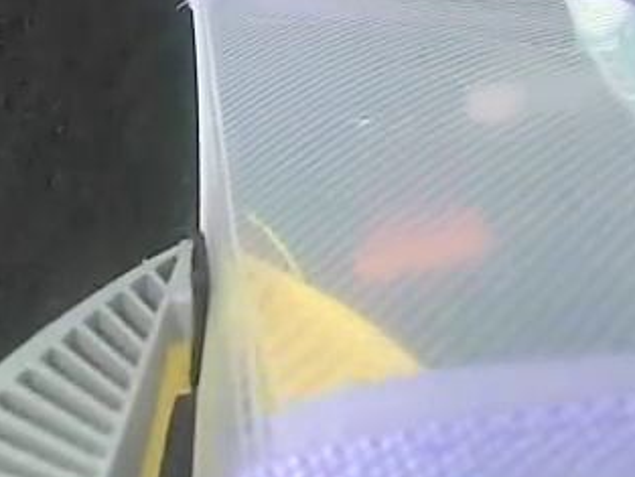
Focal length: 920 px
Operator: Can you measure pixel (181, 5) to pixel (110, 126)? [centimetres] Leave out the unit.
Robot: 4.1
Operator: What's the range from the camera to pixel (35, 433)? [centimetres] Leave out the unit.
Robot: 9.5
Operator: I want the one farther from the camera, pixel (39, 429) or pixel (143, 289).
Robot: pixel (143, 289)
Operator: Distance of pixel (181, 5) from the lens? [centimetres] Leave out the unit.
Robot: 25.7
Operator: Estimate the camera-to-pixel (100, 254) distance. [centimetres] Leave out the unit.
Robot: 27.4
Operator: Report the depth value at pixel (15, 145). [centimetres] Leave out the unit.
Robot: 26.4
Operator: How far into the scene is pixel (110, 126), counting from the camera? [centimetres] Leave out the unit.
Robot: 26.4
